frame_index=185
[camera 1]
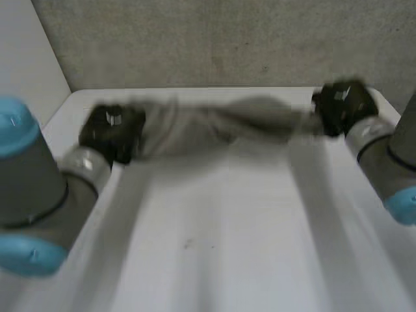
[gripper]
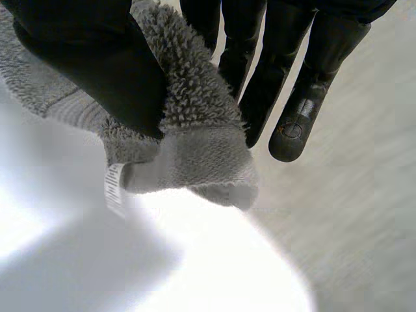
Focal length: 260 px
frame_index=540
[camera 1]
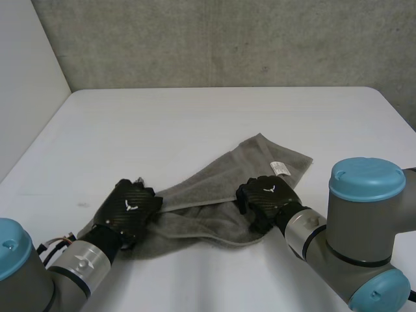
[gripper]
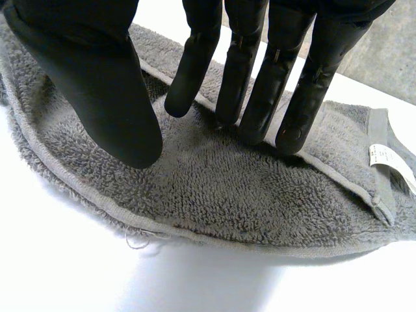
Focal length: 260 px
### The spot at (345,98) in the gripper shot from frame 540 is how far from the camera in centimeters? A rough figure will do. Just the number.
51

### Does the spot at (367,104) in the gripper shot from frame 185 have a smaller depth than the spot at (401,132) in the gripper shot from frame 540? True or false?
False.

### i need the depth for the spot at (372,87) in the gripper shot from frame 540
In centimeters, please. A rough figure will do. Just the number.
60

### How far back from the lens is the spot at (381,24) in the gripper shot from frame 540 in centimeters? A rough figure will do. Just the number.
56

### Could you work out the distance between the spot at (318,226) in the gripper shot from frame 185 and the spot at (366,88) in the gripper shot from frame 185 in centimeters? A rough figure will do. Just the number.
32

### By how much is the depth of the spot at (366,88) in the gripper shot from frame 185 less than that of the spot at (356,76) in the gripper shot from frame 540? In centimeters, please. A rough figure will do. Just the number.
8

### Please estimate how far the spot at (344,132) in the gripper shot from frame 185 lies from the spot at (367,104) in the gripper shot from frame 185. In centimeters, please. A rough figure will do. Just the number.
7

